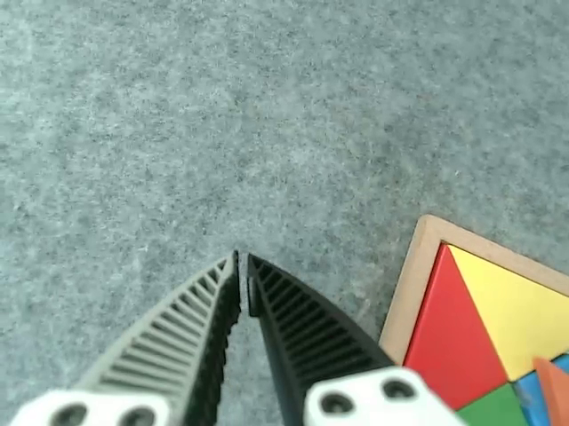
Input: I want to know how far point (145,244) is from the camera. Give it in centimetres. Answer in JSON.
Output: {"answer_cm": 18}
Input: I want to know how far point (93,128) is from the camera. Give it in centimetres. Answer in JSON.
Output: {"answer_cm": 19}
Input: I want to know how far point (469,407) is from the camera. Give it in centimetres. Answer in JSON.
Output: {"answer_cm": 18}
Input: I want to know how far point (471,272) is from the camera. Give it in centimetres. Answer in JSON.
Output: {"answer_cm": 19}
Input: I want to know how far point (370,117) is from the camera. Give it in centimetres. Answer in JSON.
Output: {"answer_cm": 21}
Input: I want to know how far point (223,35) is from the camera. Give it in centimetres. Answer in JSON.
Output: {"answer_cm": 21}
